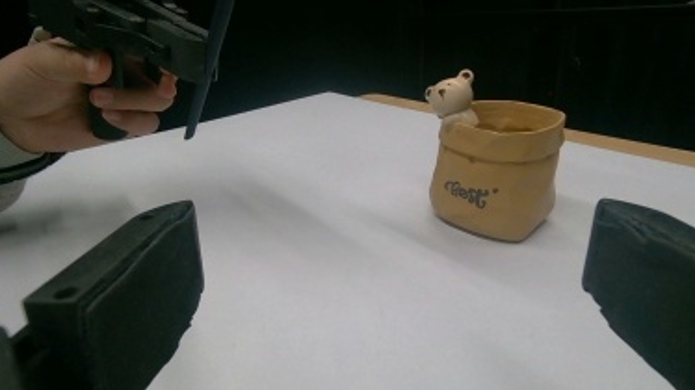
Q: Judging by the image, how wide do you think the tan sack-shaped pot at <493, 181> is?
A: roughly 0.074 m
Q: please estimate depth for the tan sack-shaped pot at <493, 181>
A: Depth: 0.251 m.
